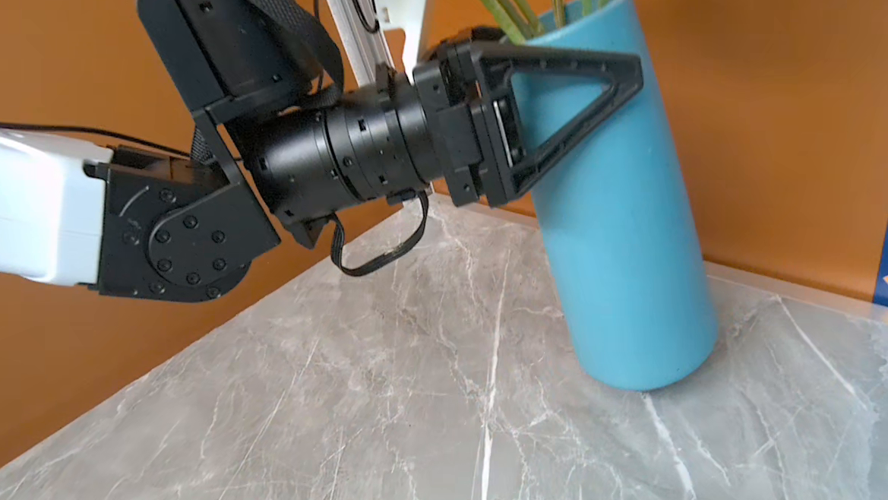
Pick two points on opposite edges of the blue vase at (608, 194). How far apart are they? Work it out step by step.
Real size ≈ 8.3 cm
Edges: (537, 213), (682, 176)
Apparent size = sqrt((682 - 537)^2 + (213 - 176)^2) = 150 px
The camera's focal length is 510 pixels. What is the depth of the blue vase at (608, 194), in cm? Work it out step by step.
Distance from the camera = focal length * real size / apparent size = 510 * 8.3 / 150 = 28.2 cm
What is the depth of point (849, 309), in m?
0.382
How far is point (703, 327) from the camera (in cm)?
31.9
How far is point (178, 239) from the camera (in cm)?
24.3
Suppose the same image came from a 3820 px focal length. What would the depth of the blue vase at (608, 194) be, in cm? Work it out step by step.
Distance from the camera = focal length * real size / apparent size = 3820 * 8.3 / 150 = 211.4 cm
